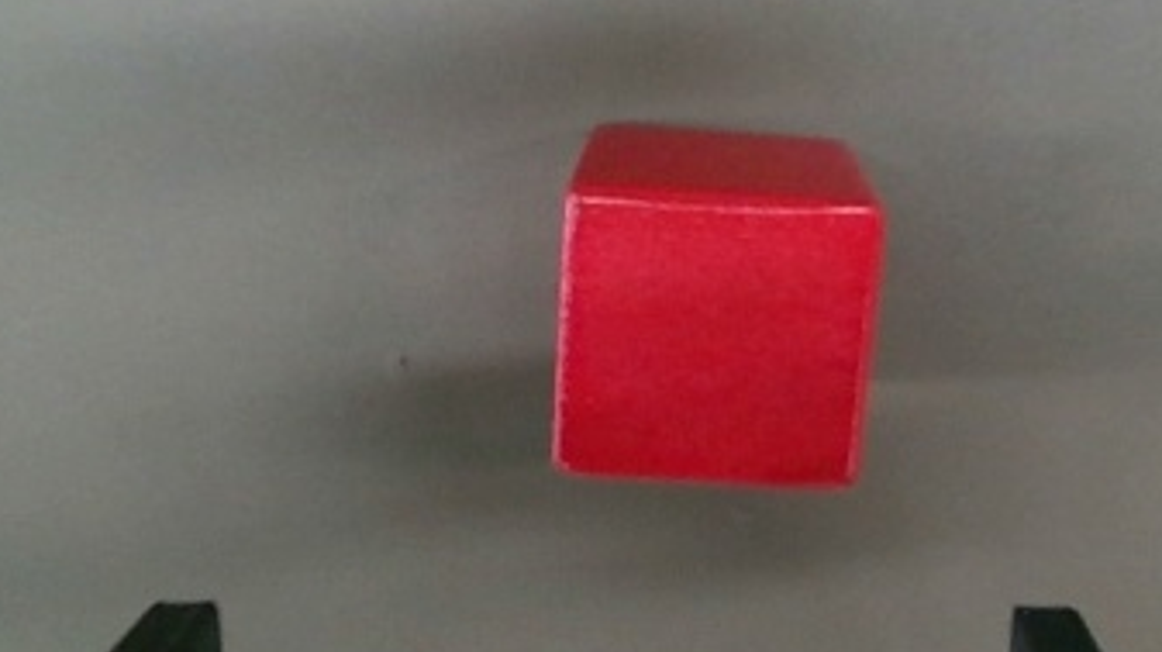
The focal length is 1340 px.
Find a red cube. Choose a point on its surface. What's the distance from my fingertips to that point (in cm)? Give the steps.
Where the fingertips would meet: pixel (620, 637), depth ~ 16.4 cm
Red cube: pixel (718, 253), depth ~ 21.2 cm
Ahead = object depth - fingertip depth = 21.2 - 16.4 = 4.8 cm
Right of the fingertips ~ 1.3 cm
Down from the fingertips ~ -4.3 cm
Straight-line distance = sqrt(ahead**2 + right**2 + down**2) = sqrt(4.8**2 + 1.3**2 + (-4.3)**2) = 6.6 cm
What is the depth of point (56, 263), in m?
0.259
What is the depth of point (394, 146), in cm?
25.6
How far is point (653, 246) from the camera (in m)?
0.212
